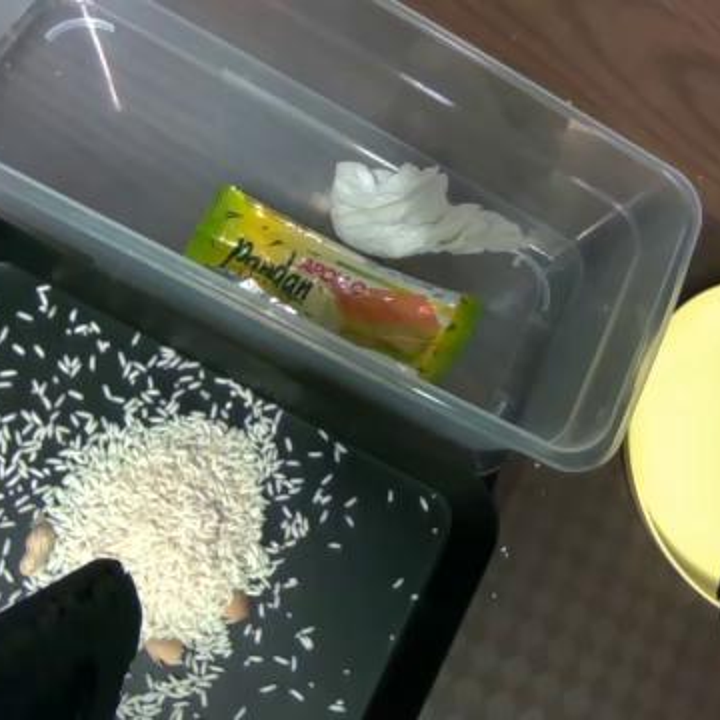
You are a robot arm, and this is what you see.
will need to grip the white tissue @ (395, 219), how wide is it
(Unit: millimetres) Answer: The white tissue @ (395, 219): about 41 millimetres.
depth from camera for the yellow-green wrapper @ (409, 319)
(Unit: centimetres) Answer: Somewhere near 31.0 centimetres.
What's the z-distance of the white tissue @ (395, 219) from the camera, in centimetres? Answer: The depth is 30.3 centimetres.
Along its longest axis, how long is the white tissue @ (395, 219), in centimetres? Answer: About 8.3 centimetres, I think.
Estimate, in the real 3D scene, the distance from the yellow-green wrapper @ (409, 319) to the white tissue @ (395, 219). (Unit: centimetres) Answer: 4.7 centimetres or so.
